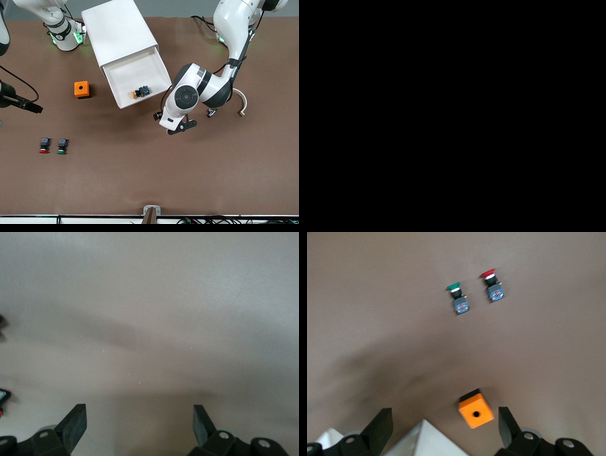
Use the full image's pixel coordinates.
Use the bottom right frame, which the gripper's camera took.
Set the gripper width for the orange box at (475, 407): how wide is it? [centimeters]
Close to 8.1cm.
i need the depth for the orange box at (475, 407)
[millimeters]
520mm.
